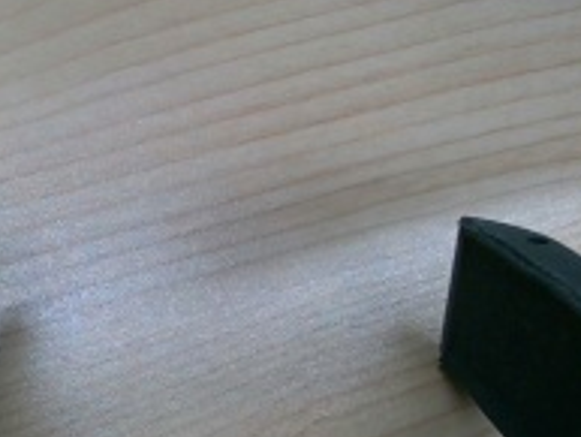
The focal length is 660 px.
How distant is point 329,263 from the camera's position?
0.380 ft

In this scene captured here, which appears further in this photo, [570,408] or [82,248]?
[82,248]

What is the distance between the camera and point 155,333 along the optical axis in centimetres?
10.4

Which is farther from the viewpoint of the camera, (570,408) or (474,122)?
(474,122)

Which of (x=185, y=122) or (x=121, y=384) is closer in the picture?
(x=121, y=384)

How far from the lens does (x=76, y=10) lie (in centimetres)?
13.5

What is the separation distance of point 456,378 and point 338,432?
0.79 inches

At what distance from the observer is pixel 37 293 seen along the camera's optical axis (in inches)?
4.05

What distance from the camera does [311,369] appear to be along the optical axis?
4.18 inches

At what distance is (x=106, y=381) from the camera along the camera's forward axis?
3.87 inches

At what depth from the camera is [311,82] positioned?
0.135 meters

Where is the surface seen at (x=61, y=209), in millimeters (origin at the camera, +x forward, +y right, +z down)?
(111, -41, -2)

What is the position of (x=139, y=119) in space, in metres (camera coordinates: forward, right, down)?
(0.124, -0.029, -0.019)

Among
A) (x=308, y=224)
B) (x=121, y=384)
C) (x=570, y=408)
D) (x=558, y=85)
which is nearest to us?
(x=570, y=408)

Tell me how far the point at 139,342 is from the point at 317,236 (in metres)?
0.036

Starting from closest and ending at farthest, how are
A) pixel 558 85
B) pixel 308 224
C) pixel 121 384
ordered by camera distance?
pixel 121 384
pixel 308 224
pixel 558 85

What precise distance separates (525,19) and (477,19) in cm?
1.0

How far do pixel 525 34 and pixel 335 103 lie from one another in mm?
47

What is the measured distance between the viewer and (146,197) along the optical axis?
0.379 feet

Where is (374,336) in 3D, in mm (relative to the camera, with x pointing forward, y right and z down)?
(111, 13, 19)

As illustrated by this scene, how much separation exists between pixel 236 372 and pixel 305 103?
56 mm

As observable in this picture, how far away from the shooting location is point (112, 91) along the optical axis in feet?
0.413

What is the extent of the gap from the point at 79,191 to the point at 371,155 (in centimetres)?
5.5
